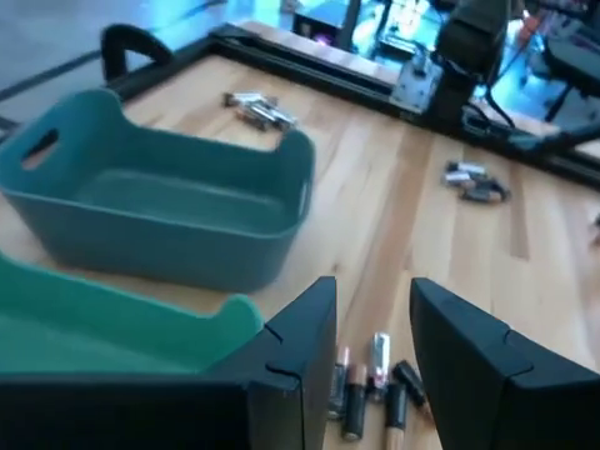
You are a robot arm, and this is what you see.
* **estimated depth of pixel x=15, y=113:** 186 cm
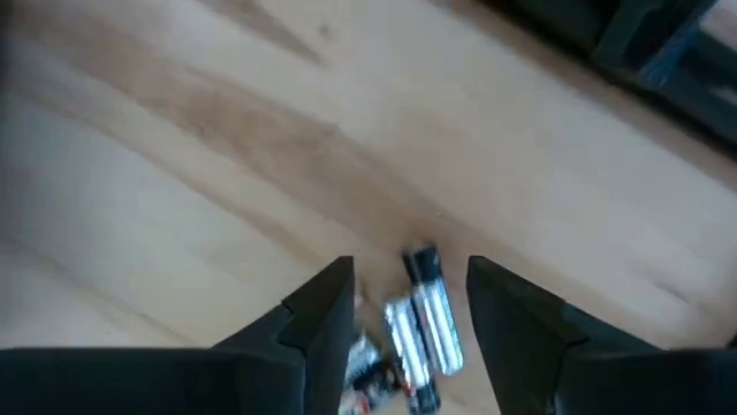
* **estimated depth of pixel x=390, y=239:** 15 cm
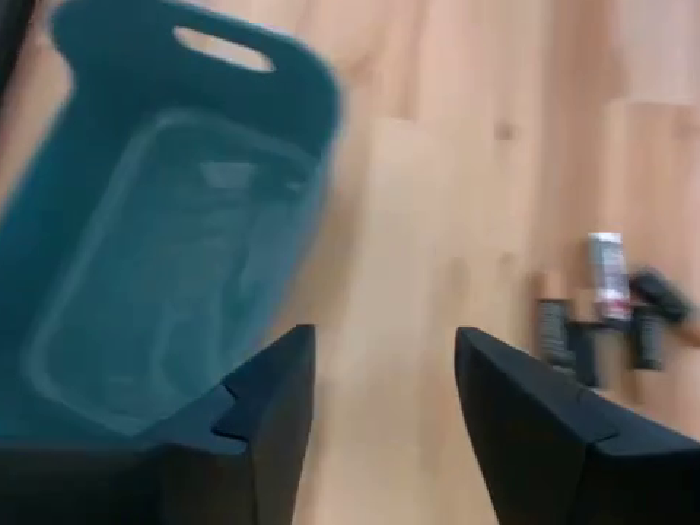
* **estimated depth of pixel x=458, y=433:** 23 cm
